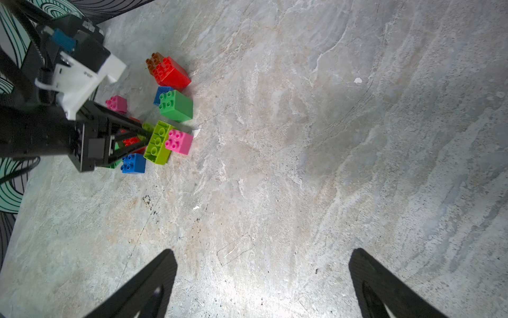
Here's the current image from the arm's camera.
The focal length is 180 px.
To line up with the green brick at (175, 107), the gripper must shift left.
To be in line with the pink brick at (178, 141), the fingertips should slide 12.7 centimeters left.
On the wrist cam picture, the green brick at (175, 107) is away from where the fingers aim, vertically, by 2.8 centimeters up.
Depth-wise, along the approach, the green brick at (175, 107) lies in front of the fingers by 21.7 centimeters.
